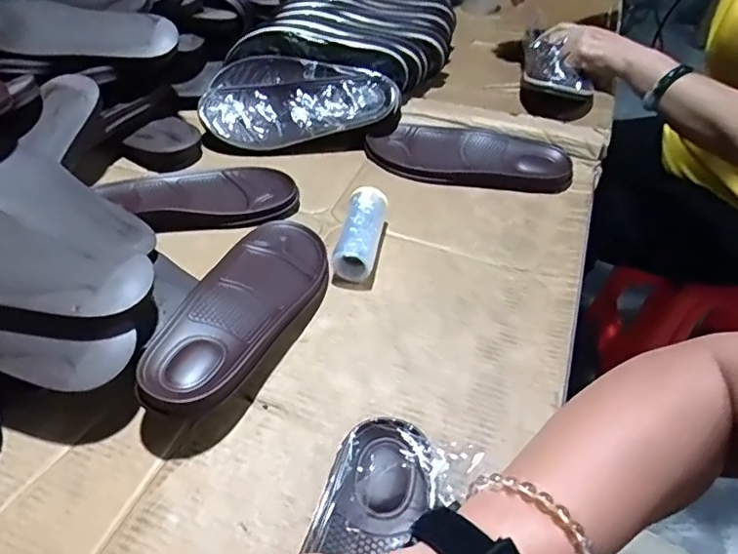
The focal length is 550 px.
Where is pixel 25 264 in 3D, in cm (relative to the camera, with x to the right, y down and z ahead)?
(-27.8, -1.0, 44.7)

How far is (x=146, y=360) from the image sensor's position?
413mm

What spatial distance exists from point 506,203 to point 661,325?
572 mm

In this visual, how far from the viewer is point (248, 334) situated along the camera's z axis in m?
0.457

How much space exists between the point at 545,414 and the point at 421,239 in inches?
8.97

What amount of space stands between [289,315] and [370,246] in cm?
10.9

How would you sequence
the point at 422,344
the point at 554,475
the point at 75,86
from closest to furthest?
the point at 554,475 < the point at 422,344 < the point at 75,86

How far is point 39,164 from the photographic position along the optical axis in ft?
1.879

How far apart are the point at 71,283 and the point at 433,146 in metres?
0.447

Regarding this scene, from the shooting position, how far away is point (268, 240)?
1.871 feet

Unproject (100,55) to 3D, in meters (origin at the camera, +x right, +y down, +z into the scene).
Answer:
(-0.325, -0.269, 0.667)

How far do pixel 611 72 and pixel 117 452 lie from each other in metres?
0.756

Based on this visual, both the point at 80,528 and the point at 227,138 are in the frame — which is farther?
the point at 227,138

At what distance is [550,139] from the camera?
2.323 ft

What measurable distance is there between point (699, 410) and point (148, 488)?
357 millimetres

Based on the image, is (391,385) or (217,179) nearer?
(391,385)

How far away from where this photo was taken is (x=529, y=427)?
432 mm

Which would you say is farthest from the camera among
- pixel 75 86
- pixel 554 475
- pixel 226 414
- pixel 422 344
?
pixel 75 86

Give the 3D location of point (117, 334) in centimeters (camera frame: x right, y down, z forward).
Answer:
(-19.4, 4.4, 42.6)

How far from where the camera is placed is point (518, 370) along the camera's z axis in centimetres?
47.4

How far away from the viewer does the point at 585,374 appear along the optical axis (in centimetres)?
137.9

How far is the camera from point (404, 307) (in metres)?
0.523

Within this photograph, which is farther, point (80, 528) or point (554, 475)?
point (80, 528)
